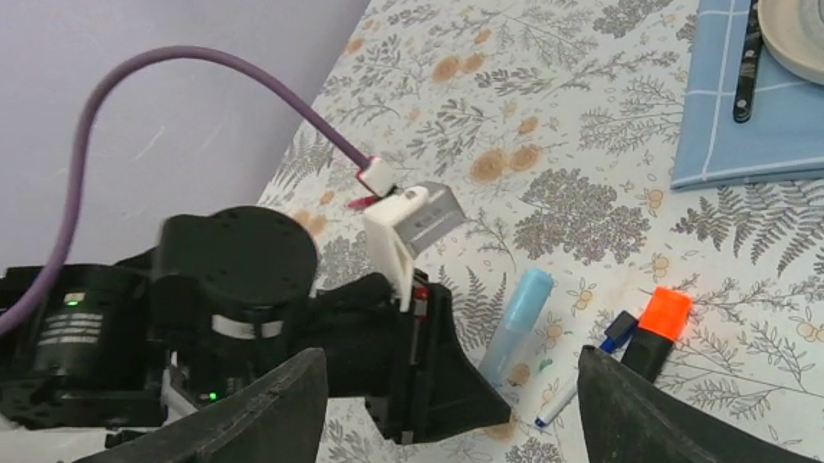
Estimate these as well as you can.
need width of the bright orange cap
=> 2.6 cm
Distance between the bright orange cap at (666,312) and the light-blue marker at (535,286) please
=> 9.8 cm
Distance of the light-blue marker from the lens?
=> 43.2 cm
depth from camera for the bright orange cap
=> 38.1 cm
